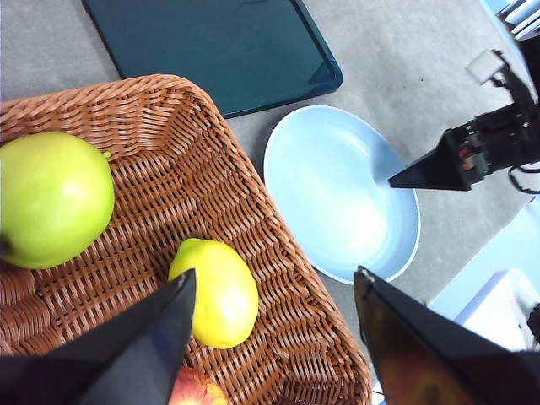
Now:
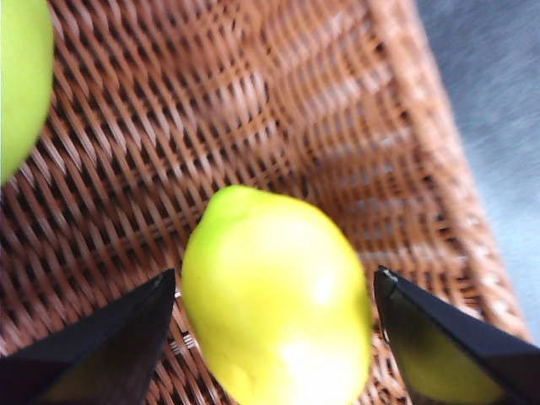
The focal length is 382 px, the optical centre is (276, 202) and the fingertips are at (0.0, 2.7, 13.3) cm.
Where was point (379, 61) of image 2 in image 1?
[244, 185]
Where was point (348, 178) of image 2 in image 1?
[241, 239]
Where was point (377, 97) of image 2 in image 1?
[246, 200]
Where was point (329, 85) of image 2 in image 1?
[226, 197]
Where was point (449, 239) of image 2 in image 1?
[285, 254]
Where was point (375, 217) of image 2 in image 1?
[255, 253]
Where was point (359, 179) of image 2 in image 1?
[246, 237]
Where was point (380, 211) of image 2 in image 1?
[257, 250]
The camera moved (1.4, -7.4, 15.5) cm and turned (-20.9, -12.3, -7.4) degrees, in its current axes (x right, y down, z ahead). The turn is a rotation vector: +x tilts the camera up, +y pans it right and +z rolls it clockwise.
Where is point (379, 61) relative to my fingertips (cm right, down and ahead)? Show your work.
In image 1: (244, 185)
Lens distortion: small
Without the rotation = (244, 185) rotated by (20.9, 12.3, 7.4) degrees = (340, 37)
Disparity in x = 340 − 379 = -39 px
Pixels from centre = 340 − 276 = 64 px
Depth = (focal length × move right − pixels from centre × move ahead) ÷ disparity = (382 × 1.4 − 64 × 15.5) ÷ (-39) = (534.8 − 992) ÷ (-39) = -457.2 ÷ (-39) = 11.7 cm
Right of the camera = (x − centre x) × depth ÷ focal length = (379 − 276) × 11.7 ÷ 382 = 3.2 cm
Down from the camera = (y − centre y) × depth ÷ focal length = (61 − 202) × 11.7 ÷ 382 = -4.3 cm
From the fingertips = (right, down, depth) − fingertips = (3.2, -4.3, 11.7) − (0.0, 2.7, 13.3) = (3.2, -7.0, -1.6) cm
Between the fingers? no
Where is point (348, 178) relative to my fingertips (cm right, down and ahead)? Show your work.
In image 1: (241, 239)
Lens distortion: small
Without the rotation = (241, 239) rotated by (20.9, 12.3, 7.4) degrees = (329, 97)
Disparity in y = 97 − 178 = -81 px
Pixels from centre = 97 − 202 = -105 px
Depth = (focal length × move down − pixels from centre × move ahead) ÷ disparity = (382 × (-7.4) − (-105) × 15.5) ÷ (-81) = (-2826.8 − (-1627.5)) ÷ (-81) = -1199.3 ÷ (-81) = 14.8 cm
Right of the camera = (x − centre x) × depth ÷ focal length = (348 − 276) × 14.8 ÷ 382 = 2.8 cm
Down from the camera = (y − centre y) × depth ÷ focal length = (178 − 202) × 14.8 ÷ 382 = -0.9 cm
From the fingertips = (right, down, depth) − fingertips = (2.8, -0.9, 14.8) − (0.0, 2.7, 13.3) = (2.8, -3.6, 1.5) cm
Between the fingers? no
